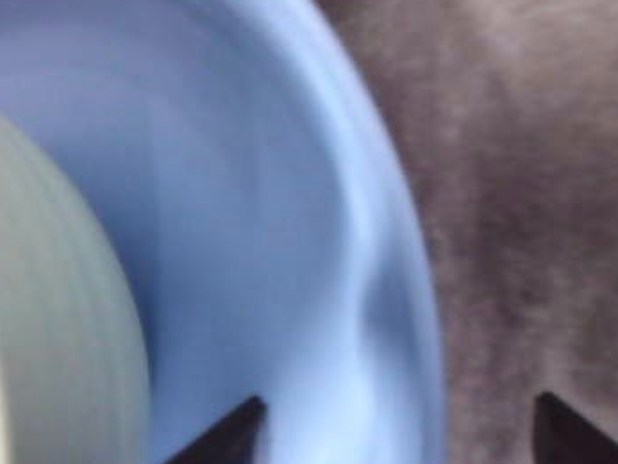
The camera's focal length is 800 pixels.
> quick check: the surface at <529, 154> or the surface at <193, 266> closer to cam?
[a] the surface at <529, 154> [b] the surface at <193, 266>
a
> Which is nearer to us in this shot, the surface at <22, 122> or the surface at <509, 364>?
[a] the surface at <22, 122> [b] the surface at <509, 364>
b
> What's the length of the vector from the surface at <529, 154> to the surface at <509, 364>? Roughly is fine.
0.04 meters
> From the camera, how far is the surface at <354, 364>?
[a] 0.08 meters [b] 0.14 meters
b
> Guess how far the surface at <141, 195> is from the lens.
[a] 0.38 meters [b] 0.08 meters [c] 0.04 meters [d] 0.17 meters
d
> What's the depth of the surface at <250, 364> in this frame?
[a] 0.31 meters [b] 0.08 meters [c] 0.16 meters [d] 0.04 meters
c
> Could you tell me how far apart the surface at <141, 195> and the surface at <193, 266> really are? Roughly is fine.
0.02 meters
